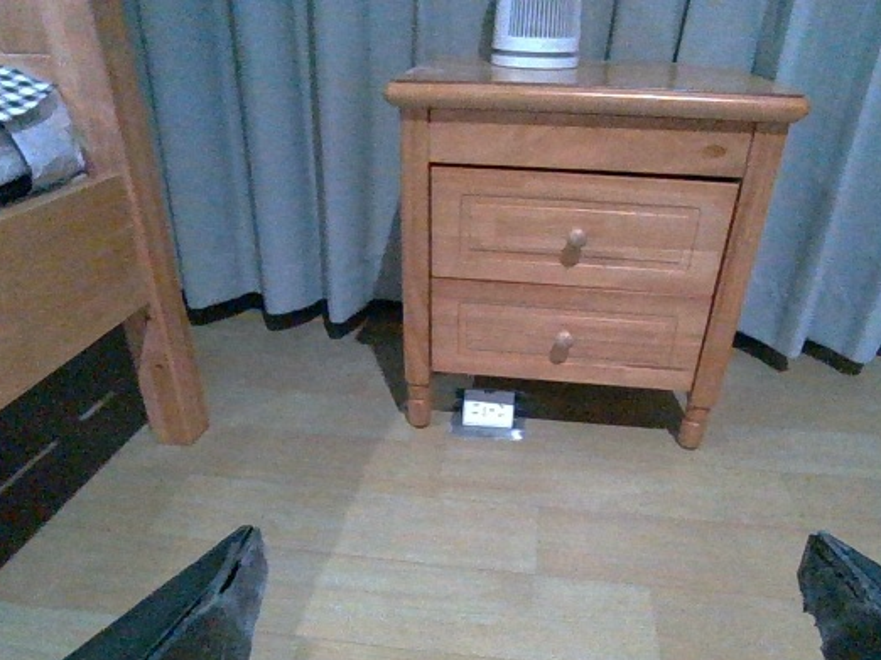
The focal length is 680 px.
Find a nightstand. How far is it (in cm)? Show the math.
Location: (584, 203)
Edges: (402, 233), (751, 262)
Span in the image = sqrt((751 - 402)^2 + (262 - 233)^2) = 350 px
True span: about 43.3 cm
Distance = focal length * true span / span in the image = 680 * 43.3 / 350 = 84.1 cm
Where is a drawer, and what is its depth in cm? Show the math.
Location: (642, 235)
Edges: (433, 222), (724, 240)
Span in the image = sqrt((724 - 433)^2 + (240 - 222)^2) = 292 px
True span: about 36.2 cm
Distance = focal length * true span / span in the image = 680 * 36.2 / 292 = 84.3 cm
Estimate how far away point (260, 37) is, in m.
0.999
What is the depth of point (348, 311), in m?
1.241
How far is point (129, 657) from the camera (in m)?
0.072
